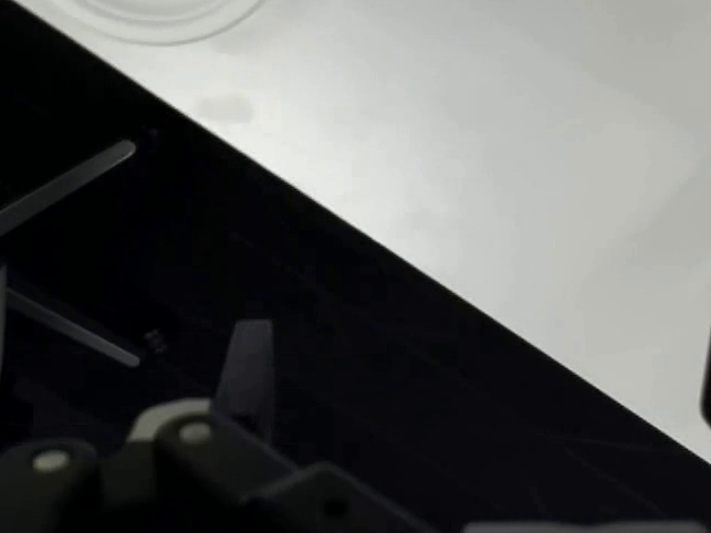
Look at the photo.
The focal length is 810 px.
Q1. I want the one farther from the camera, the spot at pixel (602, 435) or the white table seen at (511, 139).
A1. spot at pixel (602, 435)

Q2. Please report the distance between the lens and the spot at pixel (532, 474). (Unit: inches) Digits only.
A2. 56.5

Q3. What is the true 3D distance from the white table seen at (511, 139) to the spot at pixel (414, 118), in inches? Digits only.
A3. 1.9

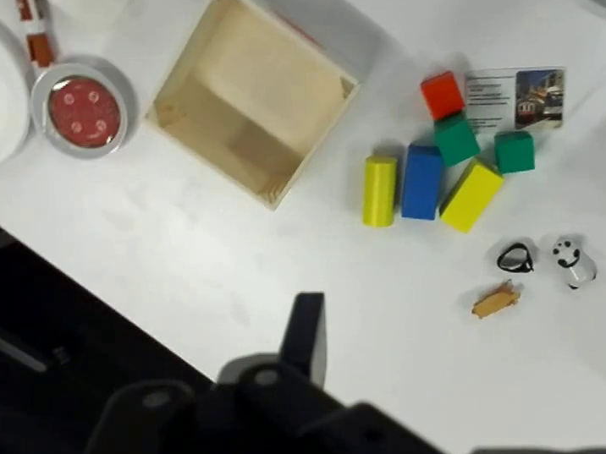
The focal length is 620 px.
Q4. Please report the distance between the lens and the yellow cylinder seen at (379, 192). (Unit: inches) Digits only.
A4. 21.3

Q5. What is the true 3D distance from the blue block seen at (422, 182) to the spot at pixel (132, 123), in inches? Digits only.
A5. 10.6

